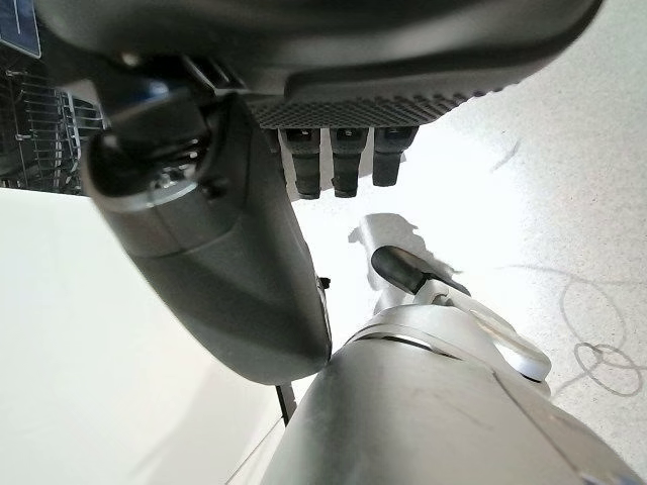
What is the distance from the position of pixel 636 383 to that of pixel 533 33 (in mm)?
775

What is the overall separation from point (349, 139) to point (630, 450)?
797mm

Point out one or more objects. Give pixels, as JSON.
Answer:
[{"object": "floor", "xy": [566, 152]}]

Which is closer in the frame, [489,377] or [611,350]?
[489,377]

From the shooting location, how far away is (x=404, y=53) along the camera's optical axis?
0.049 m

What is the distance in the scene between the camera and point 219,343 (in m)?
0.070

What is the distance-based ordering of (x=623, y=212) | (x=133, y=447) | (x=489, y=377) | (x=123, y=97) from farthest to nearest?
(x=623, y=212) → (x=133, y=447) → (x=489, y=377) → (x=123, y=97)

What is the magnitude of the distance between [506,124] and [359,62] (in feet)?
2.186

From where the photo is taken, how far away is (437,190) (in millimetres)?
619

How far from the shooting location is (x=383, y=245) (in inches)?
25.74

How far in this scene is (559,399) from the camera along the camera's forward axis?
569 millimetres

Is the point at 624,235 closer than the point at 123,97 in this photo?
No

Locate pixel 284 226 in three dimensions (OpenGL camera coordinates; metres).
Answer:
(-0.008, 0.005, -0.063)

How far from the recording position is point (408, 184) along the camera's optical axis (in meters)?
0.640

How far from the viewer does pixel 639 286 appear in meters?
0.529

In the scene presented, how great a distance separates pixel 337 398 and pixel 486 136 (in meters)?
0.652

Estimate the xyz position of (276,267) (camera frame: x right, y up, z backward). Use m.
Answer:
(-0.009, -0.003, -0.063)

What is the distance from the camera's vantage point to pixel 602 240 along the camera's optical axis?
0.542 meters
